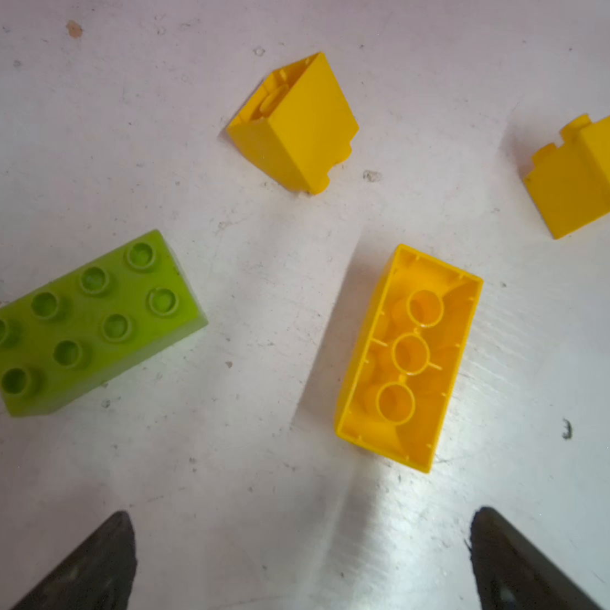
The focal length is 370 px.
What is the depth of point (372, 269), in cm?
14.8
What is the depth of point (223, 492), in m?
0.131
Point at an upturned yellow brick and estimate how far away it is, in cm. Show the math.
Location: (407, 357)
Endpoints: (377, 453), (440, 260)
Size in the image = √((440 − 377)² + (453 − 260)²) = 203 px
Physical size ≈ 6.5 cm
Distance from the camera = focal length × physical size / size in the image = 370 × 6.5 / 203 = 11.8 cm
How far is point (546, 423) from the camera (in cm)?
14.4
